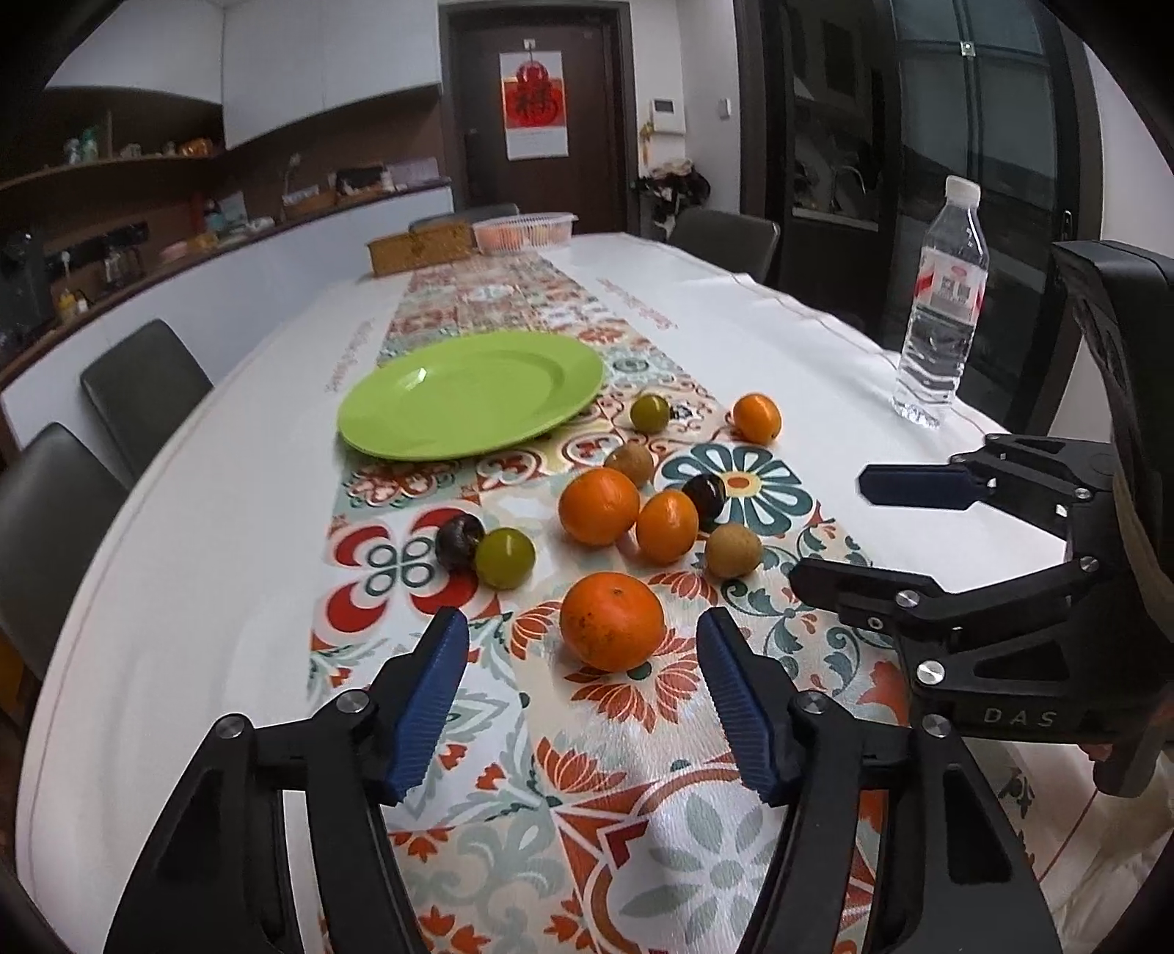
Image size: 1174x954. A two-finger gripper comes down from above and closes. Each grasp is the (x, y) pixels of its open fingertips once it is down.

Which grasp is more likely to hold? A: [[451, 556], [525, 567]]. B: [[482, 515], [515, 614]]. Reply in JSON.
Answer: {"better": "B", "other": "too_narrow"}

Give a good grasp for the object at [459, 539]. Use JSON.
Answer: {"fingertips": [[473, 631], [489, 506]]}

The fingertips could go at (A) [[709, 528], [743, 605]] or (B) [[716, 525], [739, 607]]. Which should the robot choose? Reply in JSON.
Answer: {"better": "B", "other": "blocked"}

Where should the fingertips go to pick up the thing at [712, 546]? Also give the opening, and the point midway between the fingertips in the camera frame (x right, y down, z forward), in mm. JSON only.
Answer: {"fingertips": [[718, 522], [749, 610]], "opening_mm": 58, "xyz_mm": [74, 31, 210]}

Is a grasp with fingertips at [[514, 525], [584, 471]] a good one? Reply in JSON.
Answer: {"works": false, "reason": "misses"}

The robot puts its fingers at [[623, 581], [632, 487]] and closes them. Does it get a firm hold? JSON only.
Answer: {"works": true}

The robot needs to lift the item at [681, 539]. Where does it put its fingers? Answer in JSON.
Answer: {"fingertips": [[567, 561], [641, 500]]}

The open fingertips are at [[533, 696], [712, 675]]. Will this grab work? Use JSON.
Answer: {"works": false, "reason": "slips"}

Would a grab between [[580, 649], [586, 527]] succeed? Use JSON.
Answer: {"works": false, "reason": "finger_hits_object"}

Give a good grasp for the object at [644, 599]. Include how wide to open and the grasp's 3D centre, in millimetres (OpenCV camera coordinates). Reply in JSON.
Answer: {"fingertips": [[539, 637], [689, 638]], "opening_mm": 62, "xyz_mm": [13, 58, 179]}

